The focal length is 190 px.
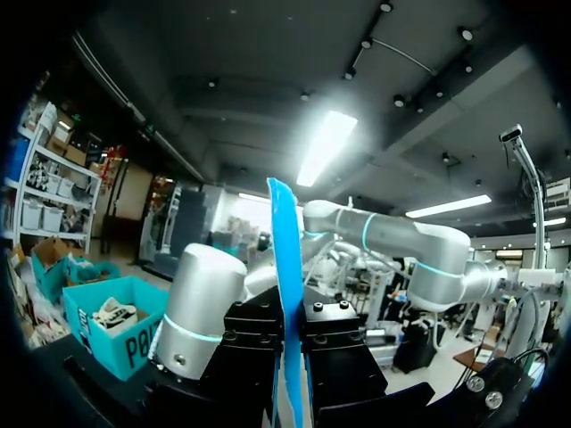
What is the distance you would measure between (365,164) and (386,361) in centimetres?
269.9

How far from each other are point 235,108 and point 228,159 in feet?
5.38

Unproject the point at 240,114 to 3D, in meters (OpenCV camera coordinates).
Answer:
(-0.736, -1.540, 2.412)

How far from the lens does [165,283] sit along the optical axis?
3.866ft

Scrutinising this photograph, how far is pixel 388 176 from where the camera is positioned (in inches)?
117.13

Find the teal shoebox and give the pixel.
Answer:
(81, 334)

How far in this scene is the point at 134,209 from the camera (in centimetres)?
307.7

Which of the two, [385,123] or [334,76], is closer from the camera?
[334,76]

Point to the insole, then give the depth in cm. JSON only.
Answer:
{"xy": [285, 268], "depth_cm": 8.5}

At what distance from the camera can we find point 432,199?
9.962 ft

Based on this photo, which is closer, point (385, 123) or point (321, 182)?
point (385, 123)

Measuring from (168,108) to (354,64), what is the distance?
8.983 feet

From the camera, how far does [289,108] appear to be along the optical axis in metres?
2.23

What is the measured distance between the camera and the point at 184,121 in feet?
8.76

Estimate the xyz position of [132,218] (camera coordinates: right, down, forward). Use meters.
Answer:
(-3.441, -0.018, 3.045)

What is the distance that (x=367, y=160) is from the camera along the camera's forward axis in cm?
258.1

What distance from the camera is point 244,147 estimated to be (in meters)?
3.31

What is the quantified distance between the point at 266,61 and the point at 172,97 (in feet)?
5.85

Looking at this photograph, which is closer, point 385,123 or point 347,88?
point 347,88
